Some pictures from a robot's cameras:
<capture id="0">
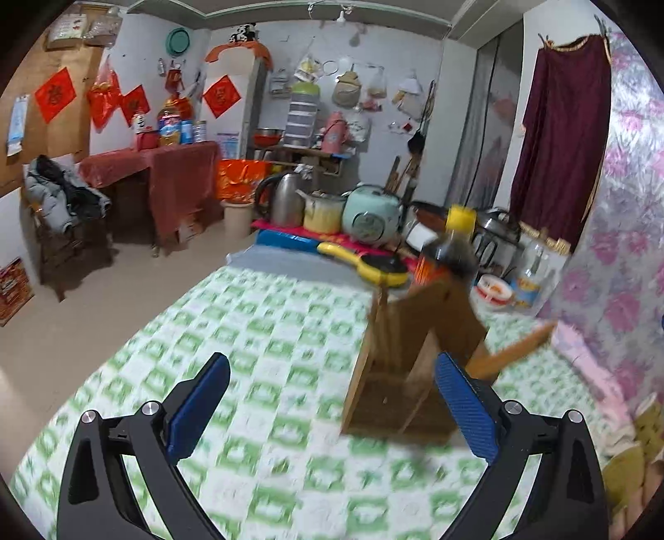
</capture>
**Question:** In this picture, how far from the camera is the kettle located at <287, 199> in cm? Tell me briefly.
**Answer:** The kettle located at <287, 199> sits about 96.4 centimetres away.

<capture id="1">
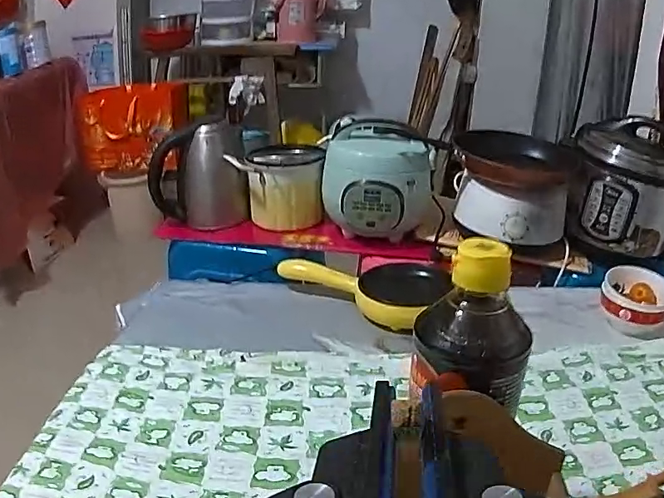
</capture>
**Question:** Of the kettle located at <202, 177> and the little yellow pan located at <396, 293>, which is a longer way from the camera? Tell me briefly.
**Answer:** Farther: the kettle

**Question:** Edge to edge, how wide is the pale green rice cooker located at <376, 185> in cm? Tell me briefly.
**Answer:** It measures about 21.5 centimetres.

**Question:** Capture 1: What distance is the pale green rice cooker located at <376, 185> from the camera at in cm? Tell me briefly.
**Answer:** About 91.7 centimetres from the camera.

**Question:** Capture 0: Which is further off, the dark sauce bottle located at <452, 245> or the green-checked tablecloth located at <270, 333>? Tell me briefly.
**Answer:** Looks like the green-checked tablecloth.

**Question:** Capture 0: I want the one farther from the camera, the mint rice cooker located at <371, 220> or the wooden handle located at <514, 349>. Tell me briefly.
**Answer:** That's the mint rice cooker.

